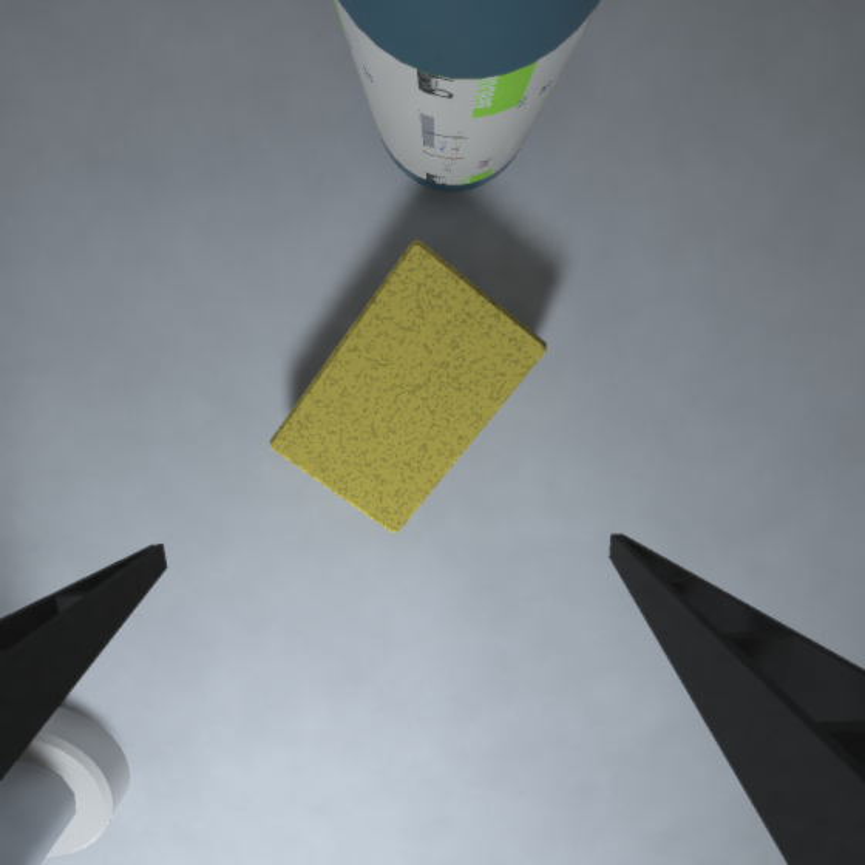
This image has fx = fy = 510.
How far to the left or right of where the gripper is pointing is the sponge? 0.1 cm right
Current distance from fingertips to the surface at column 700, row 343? Approx. 19.4 cm
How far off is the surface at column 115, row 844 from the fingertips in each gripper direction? 18.6 cm left, 27.2 cm down, 13.7 cm forward
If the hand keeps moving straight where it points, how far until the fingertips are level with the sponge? Approx. 10.6 cm
